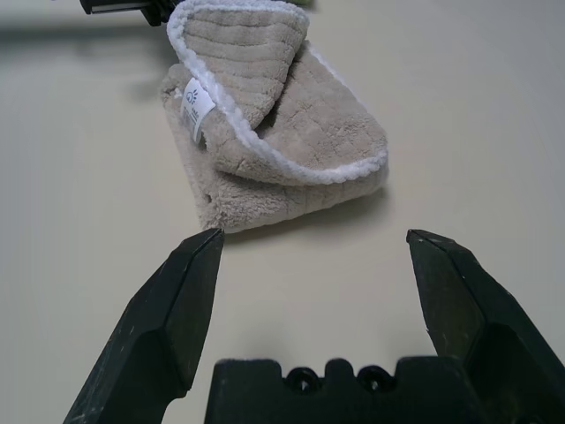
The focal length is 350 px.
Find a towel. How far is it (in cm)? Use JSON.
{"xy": [283, 132], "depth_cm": 23.5}
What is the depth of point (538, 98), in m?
0.383
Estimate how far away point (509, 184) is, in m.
0.285
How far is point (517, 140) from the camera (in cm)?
32.5
